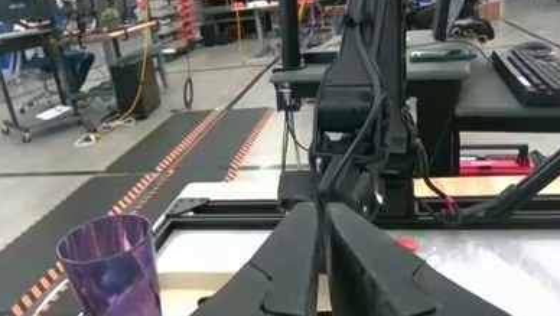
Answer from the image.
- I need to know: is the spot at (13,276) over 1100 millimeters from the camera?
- Yes.
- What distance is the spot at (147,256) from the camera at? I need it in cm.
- 45.8 centimeters.
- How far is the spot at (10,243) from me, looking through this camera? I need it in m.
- 2.484 meters.
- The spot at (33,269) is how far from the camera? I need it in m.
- 2.217 meters.
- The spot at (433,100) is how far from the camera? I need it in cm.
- 99.9 centimeters.
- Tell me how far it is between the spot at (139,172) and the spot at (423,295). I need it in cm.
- 323.5 centimeters.
